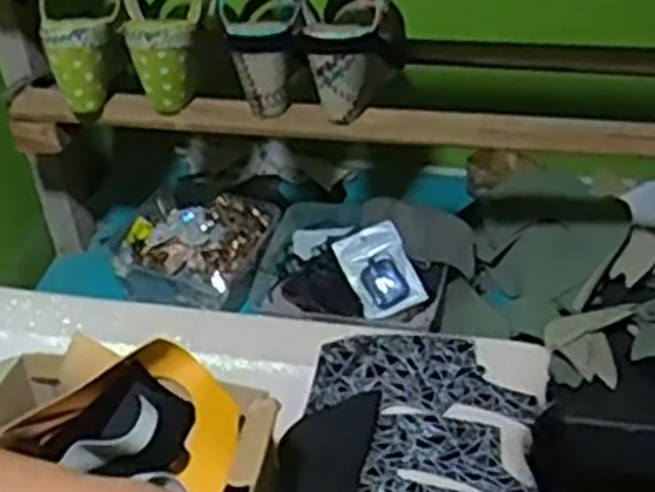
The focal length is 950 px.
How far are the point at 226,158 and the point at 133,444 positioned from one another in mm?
712

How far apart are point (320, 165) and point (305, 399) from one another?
54.2 cm

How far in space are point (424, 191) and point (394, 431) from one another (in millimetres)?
593

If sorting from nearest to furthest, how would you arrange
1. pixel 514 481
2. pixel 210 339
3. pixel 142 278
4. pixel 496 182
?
pixel 514 481, pixel 210 339, pixel 142 278, pixel 496 182

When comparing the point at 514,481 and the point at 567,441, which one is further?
the point at 567,441

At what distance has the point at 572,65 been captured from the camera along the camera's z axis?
3.237ft

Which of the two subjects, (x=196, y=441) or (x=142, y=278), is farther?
(x=142, y=278)

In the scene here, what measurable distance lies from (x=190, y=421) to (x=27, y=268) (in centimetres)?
57.5

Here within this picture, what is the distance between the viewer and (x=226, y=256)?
105.5 cm

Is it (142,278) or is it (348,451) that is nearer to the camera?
(348,451)

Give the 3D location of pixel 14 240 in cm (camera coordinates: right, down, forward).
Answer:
(-36.6, -0.6, 112.1)

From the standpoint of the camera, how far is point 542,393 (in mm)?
772

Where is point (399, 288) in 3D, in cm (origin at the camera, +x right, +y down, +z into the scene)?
(7.5, 4.4, 98.9)

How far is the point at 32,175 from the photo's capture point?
110.2cm

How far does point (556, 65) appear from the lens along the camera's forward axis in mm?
998

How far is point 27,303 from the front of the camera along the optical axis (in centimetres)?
87.2

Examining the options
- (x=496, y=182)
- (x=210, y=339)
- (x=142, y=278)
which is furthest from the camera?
(x=496, y=182)

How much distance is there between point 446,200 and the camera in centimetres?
129.2

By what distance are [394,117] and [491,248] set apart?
9.81 inches

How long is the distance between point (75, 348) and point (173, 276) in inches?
13.63

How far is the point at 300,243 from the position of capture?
1.093 meters

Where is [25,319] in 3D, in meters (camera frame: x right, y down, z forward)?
(-0.273, 0.067, 0.864)

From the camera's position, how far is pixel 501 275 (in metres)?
1.071
